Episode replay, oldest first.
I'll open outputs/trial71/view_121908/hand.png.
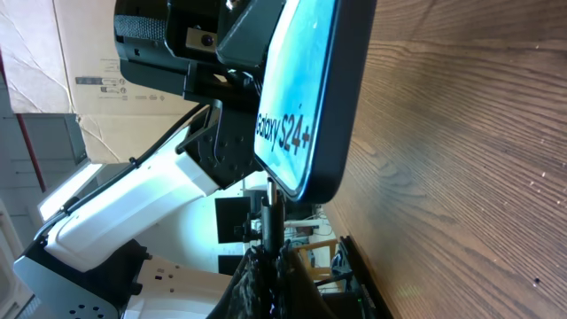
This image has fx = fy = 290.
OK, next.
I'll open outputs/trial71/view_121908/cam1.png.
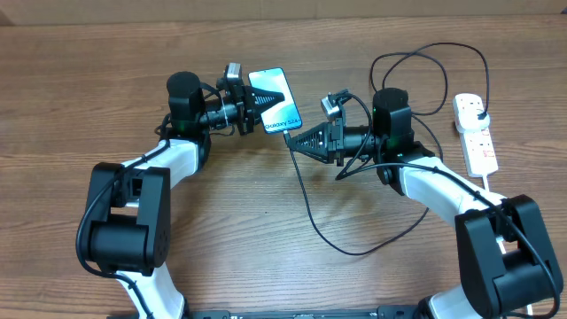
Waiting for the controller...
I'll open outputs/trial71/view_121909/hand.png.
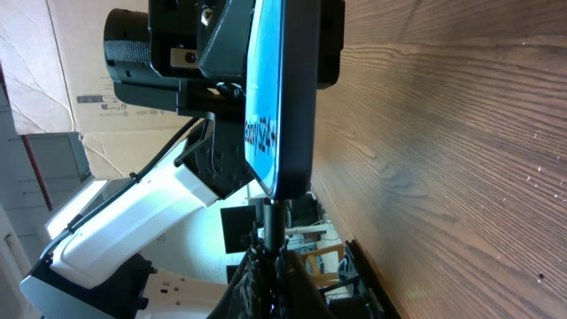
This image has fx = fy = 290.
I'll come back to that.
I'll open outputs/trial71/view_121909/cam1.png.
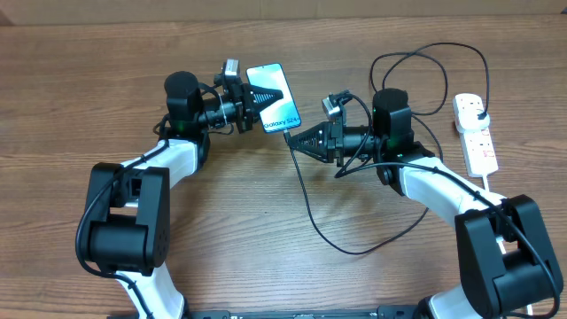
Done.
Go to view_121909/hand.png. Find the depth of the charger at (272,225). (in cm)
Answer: 9.3 centimetres
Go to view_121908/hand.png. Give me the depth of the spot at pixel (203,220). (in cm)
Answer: 356.2 centimetres
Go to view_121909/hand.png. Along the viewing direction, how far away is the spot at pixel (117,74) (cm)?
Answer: 21.7 centimetres
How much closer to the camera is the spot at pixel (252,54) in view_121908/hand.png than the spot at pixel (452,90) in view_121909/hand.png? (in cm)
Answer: 14.3 centimetres
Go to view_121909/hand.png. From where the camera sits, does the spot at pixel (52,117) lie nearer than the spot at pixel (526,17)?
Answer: no
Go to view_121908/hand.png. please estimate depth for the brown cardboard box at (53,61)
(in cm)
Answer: 76.9 centimetres
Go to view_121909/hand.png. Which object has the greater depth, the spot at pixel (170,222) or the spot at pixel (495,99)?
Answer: the spot at pixel (170,222)
